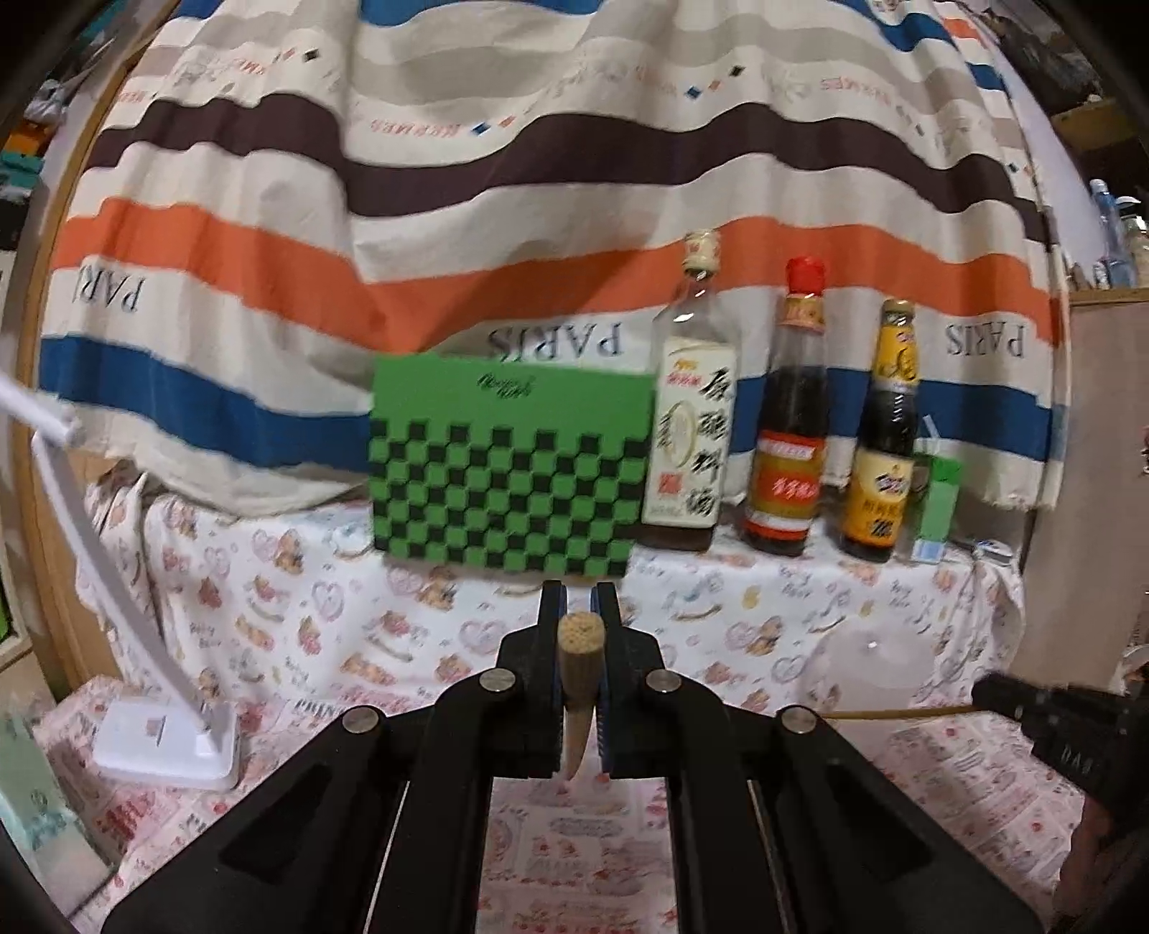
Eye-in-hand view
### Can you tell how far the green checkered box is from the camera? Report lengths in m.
approx. 0.265 meters

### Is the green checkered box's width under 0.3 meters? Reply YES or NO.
YES

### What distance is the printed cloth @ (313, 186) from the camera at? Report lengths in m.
approx. 0.241 meters

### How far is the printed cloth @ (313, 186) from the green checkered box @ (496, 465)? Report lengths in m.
approx. 0.267 meters

